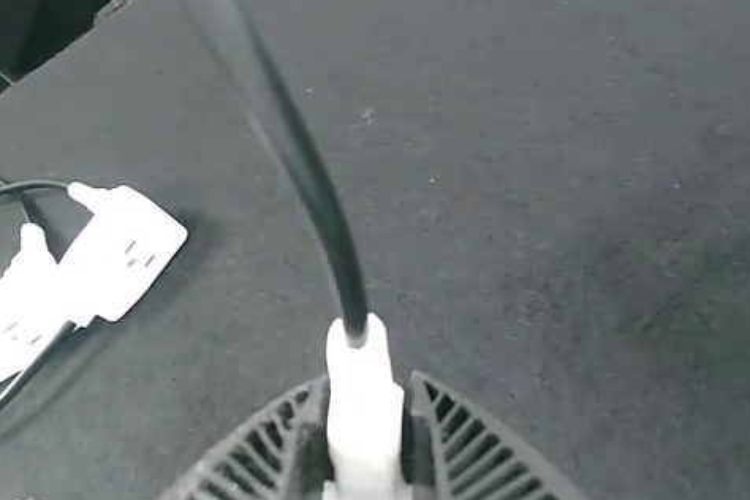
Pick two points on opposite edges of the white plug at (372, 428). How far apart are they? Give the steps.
Actual span ≈ 1.2 cm
Endpoints: (326, 428), (401, 428)
Span in pixels = 401 − 326 = 75 px
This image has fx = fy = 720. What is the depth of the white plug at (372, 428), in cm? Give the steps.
Distance from the camera = focal length × actual span / span in pixels = 720 × 1.2 / 75 = 11.5 cm
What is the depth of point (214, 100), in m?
0.323
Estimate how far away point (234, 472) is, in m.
0.102
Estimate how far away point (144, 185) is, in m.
0.316
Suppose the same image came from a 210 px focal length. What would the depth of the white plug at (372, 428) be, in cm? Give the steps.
Distance from the camera = focal length × actual span / span in pixels = 210 × 1.2 / 75 = 3.4 cm
